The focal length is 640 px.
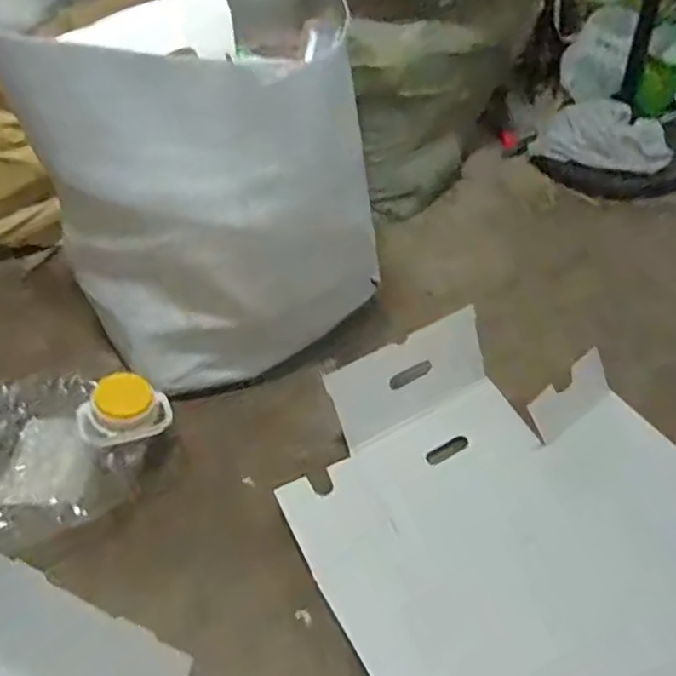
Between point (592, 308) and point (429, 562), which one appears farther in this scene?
point (592, 308)

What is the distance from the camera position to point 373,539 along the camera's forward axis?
91.7 cm

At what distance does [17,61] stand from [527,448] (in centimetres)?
91.9

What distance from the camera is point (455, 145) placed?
4.964ft

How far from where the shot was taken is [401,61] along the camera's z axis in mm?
1322

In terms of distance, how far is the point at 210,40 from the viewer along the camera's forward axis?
0.934 metres

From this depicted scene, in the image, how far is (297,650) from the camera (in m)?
0.859

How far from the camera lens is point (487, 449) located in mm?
1018

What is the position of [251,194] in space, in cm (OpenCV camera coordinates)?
(-11.8, -20.1, 90.6)

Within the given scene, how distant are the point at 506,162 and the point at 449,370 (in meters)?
0.741

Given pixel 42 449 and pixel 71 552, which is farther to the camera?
pixel 42 449

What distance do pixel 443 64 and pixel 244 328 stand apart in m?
0.785

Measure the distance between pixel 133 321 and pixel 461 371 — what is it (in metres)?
0.569

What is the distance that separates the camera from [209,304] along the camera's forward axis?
1.061m

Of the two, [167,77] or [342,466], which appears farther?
[342,466]

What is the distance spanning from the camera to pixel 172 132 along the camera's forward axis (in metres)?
0.849

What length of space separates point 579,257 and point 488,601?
0.692 metres

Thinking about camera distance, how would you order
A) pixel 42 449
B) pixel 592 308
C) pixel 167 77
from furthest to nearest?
pixel 592 308, pixel 42 449, pixel 167 77

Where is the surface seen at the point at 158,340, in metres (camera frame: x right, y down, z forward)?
(-0.305, 0.006, 1.124)

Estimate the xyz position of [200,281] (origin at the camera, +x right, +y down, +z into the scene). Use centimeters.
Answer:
(-21.7, -9.0, 104.1)

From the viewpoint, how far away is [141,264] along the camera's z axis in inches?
41.57

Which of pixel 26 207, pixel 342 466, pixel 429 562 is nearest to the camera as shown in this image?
pixel 429 562

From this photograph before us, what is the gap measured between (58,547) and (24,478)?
0.189 m
